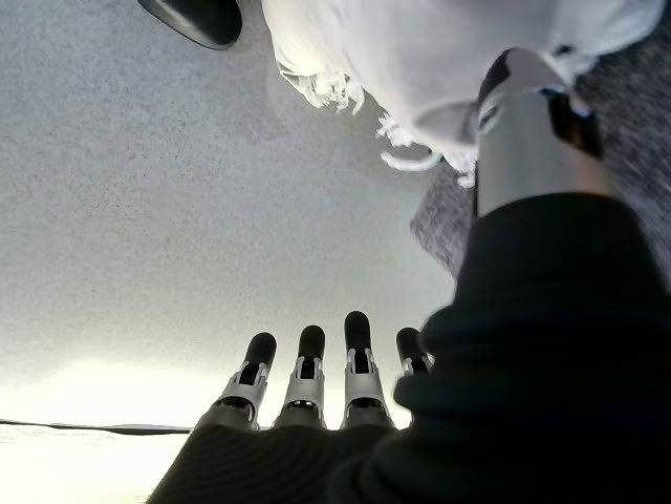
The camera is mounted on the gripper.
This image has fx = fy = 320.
Pixel (x=237, y=353) sits 60.3 cm from the camera.
Pixel (x=218, y=40) has a depth from the camera of 36.1 cm.
Relative to the camera, pixel (x=153, y=468) sits at a depth of 75.1 cm.
distance from pixel (x=153, y=468) to pixel (x=218, y=40) is roughly 87.8 cm
